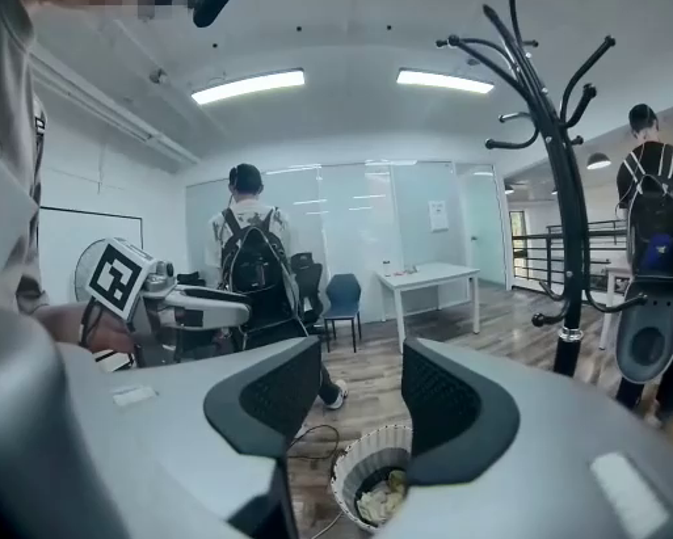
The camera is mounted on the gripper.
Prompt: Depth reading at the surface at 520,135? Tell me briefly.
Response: Around 1.82 m.

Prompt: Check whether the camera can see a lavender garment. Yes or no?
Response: No

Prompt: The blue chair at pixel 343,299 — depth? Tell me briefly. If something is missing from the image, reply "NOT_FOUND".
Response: Maybe 2.40 m.

